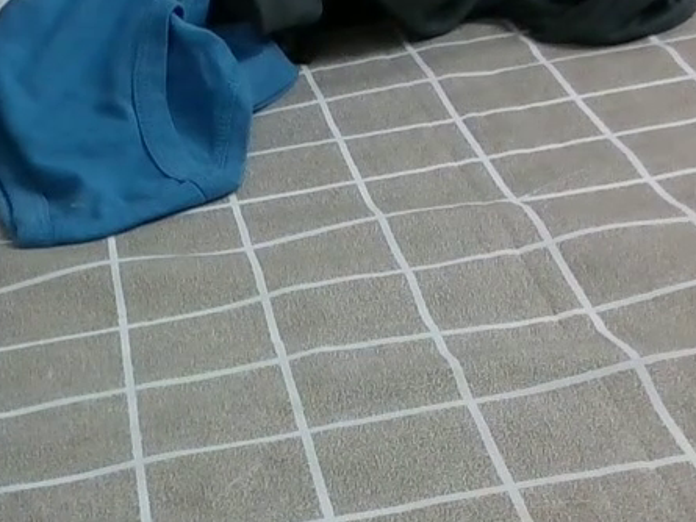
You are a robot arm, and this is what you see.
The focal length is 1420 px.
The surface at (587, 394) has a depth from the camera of 41.0 cm.
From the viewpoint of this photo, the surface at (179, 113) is 56.4 cm away.
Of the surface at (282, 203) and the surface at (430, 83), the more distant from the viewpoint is the surface at (430, 83).
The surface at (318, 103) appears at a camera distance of 61.1 cm.
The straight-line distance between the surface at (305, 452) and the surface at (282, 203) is 15.6 cm.
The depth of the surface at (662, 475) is 37.5 cm.
